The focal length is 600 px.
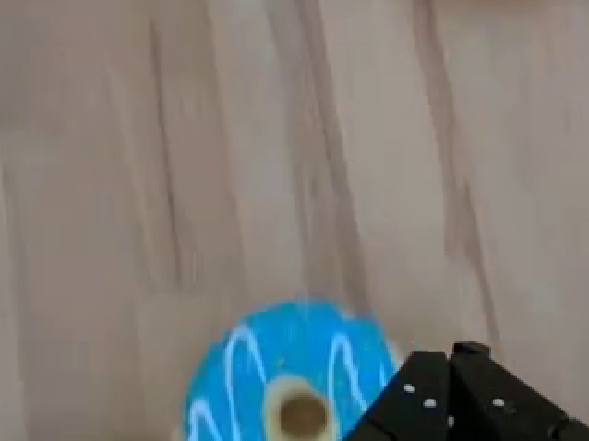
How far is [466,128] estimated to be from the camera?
9.53 inches

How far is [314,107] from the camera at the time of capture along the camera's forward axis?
10.01 inches

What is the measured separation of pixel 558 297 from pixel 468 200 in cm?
5.3

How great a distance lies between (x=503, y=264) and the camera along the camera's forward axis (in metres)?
0.228

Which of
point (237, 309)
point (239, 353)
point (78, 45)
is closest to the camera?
point (239, 353)

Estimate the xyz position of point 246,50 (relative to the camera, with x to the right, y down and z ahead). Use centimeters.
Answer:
(-1.9, -7.2, 26.5)

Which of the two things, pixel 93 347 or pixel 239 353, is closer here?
pixel 239 353

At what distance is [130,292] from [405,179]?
0.120m

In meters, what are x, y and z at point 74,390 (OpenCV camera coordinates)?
(-0.085, 0.067, 0.246)

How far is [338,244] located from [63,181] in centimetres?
11.8

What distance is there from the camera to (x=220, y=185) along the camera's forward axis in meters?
0.254

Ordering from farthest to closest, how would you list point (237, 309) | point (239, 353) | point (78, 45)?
point (78, 45), point (237, 309), point (239, 353)

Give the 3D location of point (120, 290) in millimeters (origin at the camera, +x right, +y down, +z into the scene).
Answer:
(-68, 29, 251)

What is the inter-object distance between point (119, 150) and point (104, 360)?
0.087m

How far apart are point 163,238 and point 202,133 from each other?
0.047 meters

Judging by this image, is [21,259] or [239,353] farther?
[21,259]

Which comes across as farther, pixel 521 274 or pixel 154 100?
pixel 154 100

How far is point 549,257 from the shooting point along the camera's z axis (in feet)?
0.741

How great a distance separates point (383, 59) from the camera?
0.254 m

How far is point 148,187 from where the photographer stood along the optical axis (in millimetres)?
259

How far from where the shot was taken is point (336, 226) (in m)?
0.242

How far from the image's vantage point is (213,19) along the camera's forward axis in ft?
0.887
